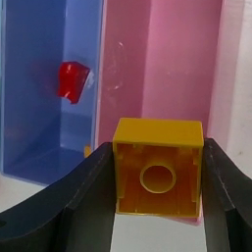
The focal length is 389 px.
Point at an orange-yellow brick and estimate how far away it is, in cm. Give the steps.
Position in the image: (159, 155)
Endpoints: (154, 215), (158, 120)
Apparent size = √((158 - 154)² + (215 - 120)²) = 95 px
True size ≈ 3.6 cm
Distance from the camera = focal length · true size / apparent size = 389 · 3.6 / 95 = 14.7 cm
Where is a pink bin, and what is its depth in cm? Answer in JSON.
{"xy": [163, 26], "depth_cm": 29.0}
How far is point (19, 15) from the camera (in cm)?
26.6
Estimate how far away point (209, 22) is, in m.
0.279
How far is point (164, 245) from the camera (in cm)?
32.3
